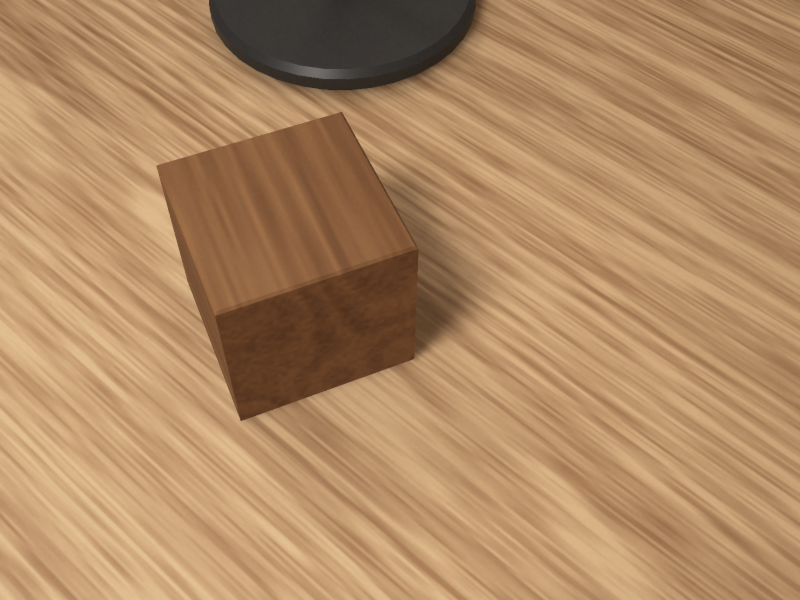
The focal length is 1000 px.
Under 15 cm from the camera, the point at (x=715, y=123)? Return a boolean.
false
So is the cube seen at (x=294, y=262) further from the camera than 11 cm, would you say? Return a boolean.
true
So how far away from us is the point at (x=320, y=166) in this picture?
Somewhere near 21.9 cm.
